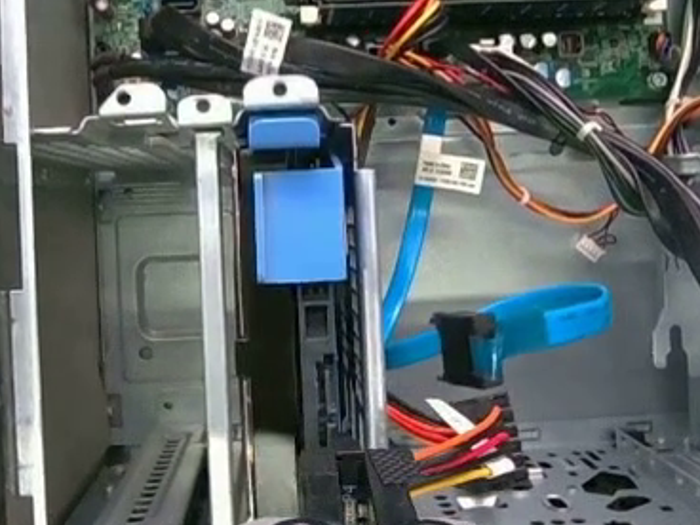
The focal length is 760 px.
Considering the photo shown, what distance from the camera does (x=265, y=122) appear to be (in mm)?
168

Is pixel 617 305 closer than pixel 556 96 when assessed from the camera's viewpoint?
No

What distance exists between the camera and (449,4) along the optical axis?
0.29m

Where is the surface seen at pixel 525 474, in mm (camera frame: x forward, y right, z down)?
(202, 45, 54)

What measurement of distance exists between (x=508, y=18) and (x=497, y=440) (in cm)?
18.7

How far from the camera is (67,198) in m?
0.27

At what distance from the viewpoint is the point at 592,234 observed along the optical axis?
33.7 centimetres

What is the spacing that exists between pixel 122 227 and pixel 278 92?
168 mm

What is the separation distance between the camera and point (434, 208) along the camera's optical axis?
336 mm

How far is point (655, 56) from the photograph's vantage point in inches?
12.63

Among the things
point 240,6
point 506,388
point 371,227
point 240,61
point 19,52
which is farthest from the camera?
point 506,388

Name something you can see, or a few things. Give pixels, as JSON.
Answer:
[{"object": "blue data cable", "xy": [508, 326]}, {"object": "disk wire", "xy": [451, 432]}]

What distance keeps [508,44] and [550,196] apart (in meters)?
0.07

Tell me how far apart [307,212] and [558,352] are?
0.20 metres

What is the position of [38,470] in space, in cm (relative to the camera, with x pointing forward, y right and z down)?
(16.4, -6.8, 4.5)

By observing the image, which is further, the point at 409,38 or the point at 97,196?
the point at 97,196

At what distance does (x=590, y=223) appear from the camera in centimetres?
33.9

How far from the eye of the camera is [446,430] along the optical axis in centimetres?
19.0
